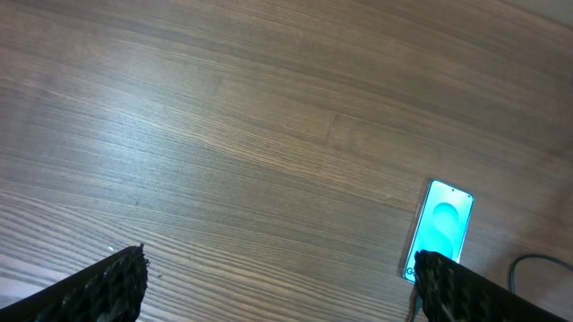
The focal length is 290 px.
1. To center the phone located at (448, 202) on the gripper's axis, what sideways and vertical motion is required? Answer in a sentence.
Move 9.1 inches right and 6.3 inches down.
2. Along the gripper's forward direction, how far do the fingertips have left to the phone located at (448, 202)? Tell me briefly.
10.8 inches.
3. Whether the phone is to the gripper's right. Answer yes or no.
yes
